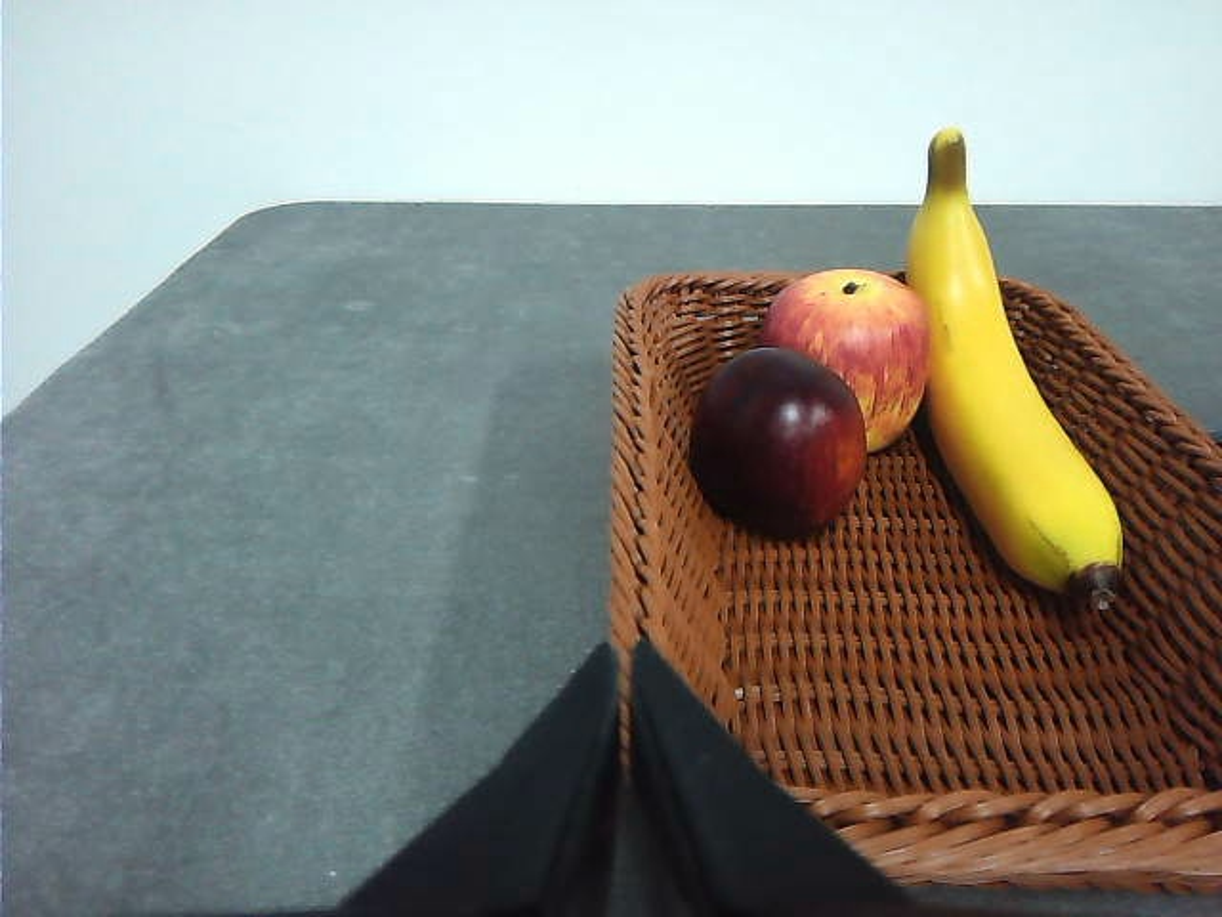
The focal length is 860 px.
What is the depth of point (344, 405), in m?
0.419
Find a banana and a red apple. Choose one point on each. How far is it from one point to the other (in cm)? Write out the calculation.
Banana: at (1045, 511), depth ≈ 28.3 cm
Red apple: at (850, 316), depth ≈ 33.2 cm
Difference across the image ≈ 8.7 cm
Depth difference = 33.2 − 28.3 = 4.9 cm
Total distance = √(difference across the image² + depth difference²) = √(8.7² + 4.9²) = 10.0 cm
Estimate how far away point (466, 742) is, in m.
0.255
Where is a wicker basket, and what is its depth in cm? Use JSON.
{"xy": [986, 734], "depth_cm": 25.0}
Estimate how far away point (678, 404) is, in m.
0.365
